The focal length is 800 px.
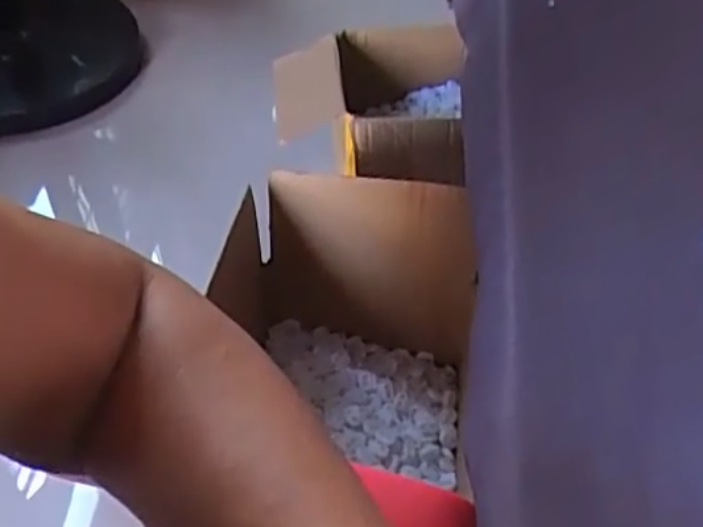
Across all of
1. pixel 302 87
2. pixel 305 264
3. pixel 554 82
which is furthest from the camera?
pixel 302 87

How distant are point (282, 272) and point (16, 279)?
0.62 m

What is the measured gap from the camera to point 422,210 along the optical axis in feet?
2.64

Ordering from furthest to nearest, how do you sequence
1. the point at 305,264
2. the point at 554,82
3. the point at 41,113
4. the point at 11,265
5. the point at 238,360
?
the point at 41,113 → the point at 305,264 → the point at 554,82 → the point at 238,360 → the point at 11,265

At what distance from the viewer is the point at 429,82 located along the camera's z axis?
120.7cm

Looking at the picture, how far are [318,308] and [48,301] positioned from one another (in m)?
0.66

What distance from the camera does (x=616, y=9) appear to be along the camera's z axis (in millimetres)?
578

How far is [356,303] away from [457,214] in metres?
0.17

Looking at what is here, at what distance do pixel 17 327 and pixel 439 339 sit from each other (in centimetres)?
71.2

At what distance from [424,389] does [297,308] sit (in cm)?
17.2

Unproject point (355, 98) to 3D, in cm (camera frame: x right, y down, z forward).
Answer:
(0.6, -25.8, 124.4)

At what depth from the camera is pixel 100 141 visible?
2.02 meters

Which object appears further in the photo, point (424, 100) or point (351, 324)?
point (424, 100)

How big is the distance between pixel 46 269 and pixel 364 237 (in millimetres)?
576

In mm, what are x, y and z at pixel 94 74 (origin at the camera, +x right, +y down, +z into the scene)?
(-468, -345, 1459)

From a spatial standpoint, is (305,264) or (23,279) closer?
(23,279)

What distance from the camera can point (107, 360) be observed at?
287 millimetres

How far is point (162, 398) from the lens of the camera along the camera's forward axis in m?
0.29

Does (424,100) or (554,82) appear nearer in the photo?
(554,82)

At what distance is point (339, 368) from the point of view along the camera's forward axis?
0.88 metres

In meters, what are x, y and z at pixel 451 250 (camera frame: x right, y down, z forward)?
(0.106, -0.013, 0.840)

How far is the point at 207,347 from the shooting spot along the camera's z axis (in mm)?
307

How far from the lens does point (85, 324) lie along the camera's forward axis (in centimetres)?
28.1
